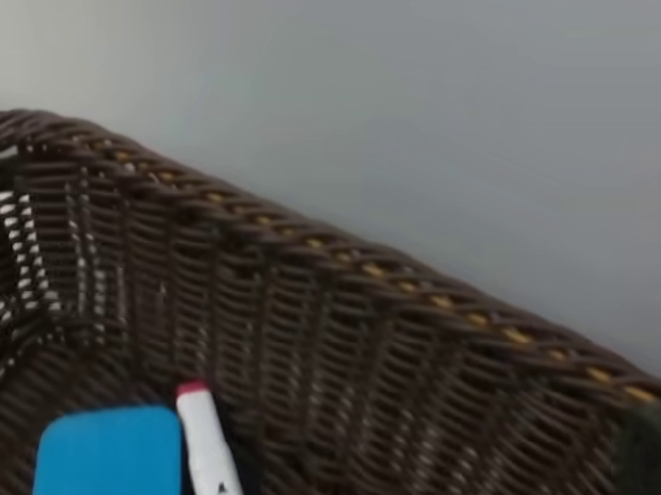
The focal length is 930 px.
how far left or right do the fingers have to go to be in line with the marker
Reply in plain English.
I need to move sideways to line up with the marker, and the move is 3.1 cm left.
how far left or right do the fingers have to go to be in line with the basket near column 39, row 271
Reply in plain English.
I need to move sideways to line up with the basket, and the move is 10.6 cm left.
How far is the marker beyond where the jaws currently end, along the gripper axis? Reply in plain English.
Counting only the direction the gripper points, the marker is ahead of the jaw tips by 21.2 cm.
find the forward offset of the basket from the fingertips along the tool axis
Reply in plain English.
For the fingertips to be even with the basket, the arm must advance 28.8 cm.
